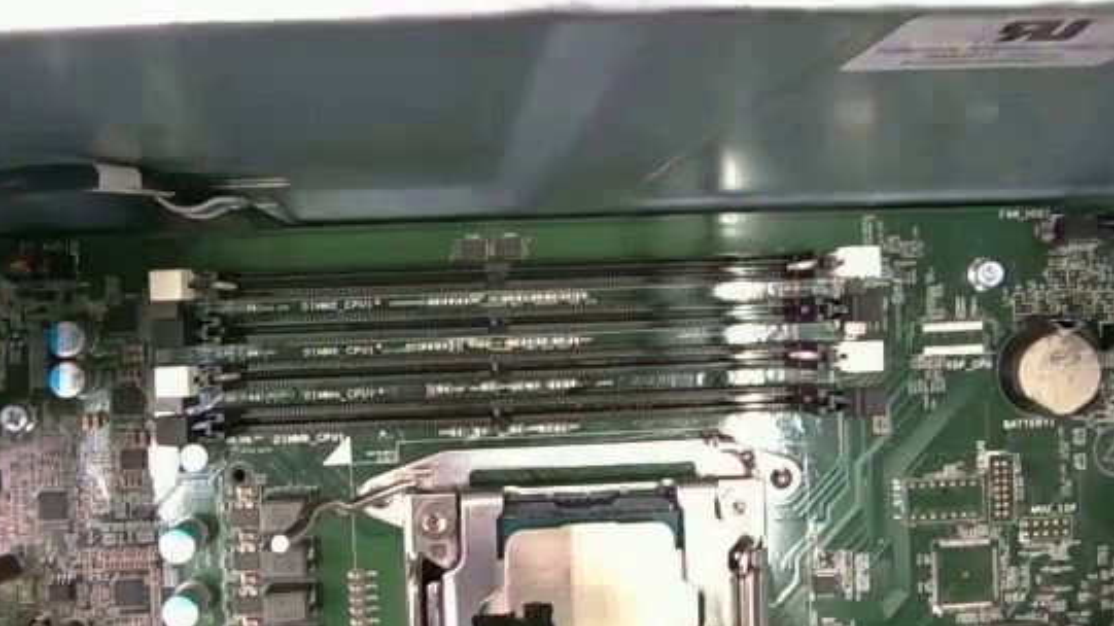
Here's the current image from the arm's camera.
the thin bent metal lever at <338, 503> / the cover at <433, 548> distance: 2.4 centimetres
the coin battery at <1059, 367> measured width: 2.3 centimetres
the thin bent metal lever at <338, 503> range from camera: 18.8 centimetres
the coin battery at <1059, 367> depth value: 19.0 centimetres
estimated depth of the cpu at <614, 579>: 18.3 centimetres
